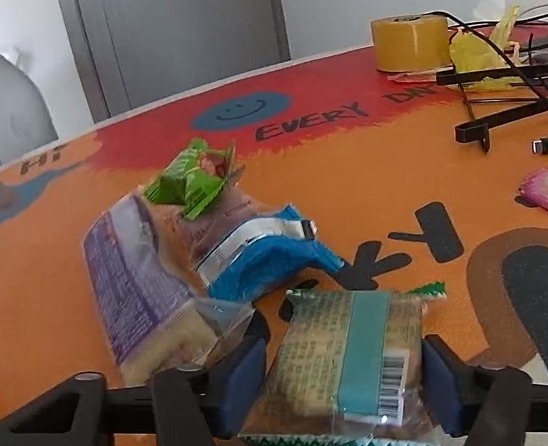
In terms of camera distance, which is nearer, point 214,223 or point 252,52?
point 214,223

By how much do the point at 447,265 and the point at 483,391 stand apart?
0.12 meters

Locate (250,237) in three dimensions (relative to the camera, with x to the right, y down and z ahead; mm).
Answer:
(-10, 6, 195)

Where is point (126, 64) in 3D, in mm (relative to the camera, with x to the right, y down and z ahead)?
(-600, -624, 1744)

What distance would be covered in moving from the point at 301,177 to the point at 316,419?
19.6 centimetres

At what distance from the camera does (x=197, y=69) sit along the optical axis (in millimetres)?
1860

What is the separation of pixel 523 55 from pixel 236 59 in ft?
5.39

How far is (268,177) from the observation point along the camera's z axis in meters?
0.30

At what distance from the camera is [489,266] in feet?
0.63

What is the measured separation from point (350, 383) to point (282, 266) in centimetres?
8.6

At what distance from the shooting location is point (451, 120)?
1.068ft

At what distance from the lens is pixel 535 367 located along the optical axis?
0.470ft

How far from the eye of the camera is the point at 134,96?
1.82 metres

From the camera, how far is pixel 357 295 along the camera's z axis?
146 millimetres

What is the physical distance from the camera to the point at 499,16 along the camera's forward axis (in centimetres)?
75.4

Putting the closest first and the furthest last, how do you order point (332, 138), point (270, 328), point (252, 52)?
point (270, 328), point (332, 138), point (252, 52)

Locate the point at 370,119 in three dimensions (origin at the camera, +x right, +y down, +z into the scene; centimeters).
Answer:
(7.3, -8.1, 35.4)

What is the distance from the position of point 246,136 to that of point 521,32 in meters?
0.43

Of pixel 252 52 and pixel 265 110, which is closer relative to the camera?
pixel 265 110

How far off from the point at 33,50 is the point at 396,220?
5.929 ft

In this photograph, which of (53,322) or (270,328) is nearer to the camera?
(270,328)

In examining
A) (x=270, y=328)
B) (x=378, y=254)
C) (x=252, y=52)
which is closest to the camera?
(x=270, y=328)

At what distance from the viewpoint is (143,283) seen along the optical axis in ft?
0.58
